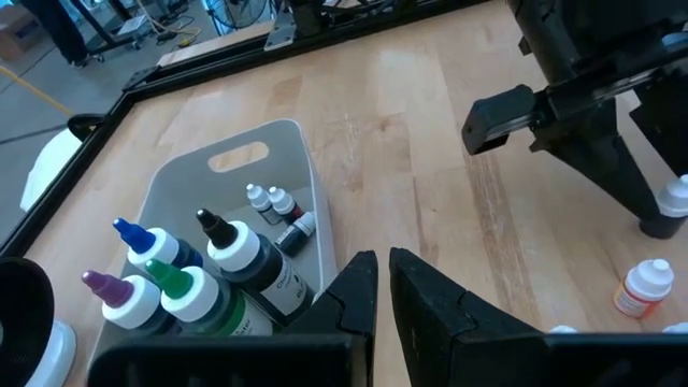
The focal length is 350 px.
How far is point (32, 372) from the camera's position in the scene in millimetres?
275

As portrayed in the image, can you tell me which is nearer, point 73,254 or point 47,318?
point 47,318

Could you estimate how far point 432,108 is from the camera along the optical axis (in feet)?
1.24

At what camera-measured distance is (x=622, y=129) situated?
28.6cm

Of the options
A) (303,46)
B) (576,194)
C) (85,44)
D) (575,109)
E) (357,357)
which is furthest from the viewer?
(85,44)

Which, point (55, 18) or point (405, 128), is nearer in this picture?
point (405, 128)

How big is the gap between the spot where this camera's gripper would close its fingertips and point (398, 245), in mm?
177

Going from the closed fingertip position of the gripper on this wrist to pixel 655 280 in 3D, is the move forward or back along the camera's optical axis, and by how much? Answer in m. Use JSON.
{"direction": "forward", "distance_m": 0.066}

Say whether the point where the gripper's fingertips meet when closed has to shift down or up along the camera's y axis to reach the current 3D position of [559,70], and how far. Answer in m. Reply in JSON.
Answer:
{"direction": "up", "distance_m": 0.092}

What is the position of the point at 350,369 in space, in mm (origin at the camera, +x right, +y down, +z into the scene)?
(0, 18, 37)

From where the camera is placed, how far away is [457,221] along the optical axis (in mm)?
279

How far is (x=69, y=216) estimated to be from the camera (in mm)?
466

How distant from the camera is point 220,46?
25.77 inches

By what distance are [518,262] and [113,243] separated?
0.42m

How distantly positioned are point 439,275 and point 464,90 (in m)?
0.34

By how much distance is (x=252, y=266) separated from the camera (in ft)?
0.68

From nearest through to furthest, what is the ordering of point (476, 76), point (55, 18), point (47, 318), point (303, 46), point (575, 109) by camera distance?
point (575, 109)
point (47, 318)
point (476, 76)
point (303, 46)
point (55, 18)

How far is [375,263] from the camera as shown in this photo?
9.6 cm

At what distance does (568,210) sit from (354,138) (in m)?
0.21

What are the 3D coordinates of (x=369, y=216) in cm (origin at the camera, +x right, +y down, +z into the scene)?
(2.0, 1.7, 31.0)

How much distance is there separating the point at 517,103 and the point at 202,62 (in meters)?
0.60

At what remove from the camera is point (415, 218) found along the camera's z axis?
29.4 centimetres

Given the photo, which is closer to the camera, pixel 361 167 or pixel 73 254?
pixel 361 167

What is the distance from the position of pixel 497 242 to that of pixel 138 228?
0.807 feet

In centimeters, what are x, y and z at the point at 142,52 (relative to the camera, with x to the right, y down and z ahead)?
(-209.7, -149.5, 354.3)

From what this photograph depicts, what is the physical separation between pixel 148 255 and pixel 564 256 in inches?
10.78

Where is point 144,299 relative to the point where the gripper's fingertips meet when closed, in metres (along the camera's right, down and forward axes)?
(-0.126, 0.039, 0.089)
